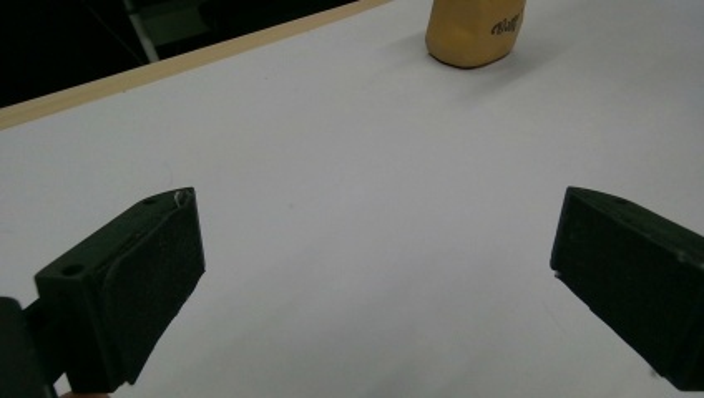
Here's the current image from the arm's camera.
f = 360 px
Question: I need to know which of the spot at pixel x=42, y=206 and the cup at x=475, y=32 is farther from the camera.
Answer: The cup at x=475, y=32 is farther.

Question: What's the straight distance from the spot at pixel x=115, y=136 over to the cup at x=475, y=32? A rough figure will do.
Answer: Around 30 cm, point to point.

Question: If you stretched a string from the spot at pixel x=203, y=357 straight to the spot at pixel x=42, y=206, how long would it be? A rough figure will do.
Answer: Around 16 cm, point to point.

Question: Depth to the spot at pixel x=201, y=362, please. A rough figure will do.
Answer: About 15 cm from the camera.

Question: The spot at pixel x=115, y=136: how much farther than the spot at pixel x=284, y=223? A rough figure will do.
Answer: Roughly 7 cm farther from the camera.

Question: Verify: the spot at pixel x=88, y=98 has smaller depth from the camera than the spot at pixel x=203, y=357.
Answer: Nope

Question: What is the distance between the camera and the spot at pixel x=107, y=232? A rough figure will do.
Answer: Around 7 cm.

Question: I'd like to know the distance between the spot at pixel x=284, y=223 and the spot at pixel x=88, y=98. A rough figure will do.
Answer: About 30 cm, straight-line.

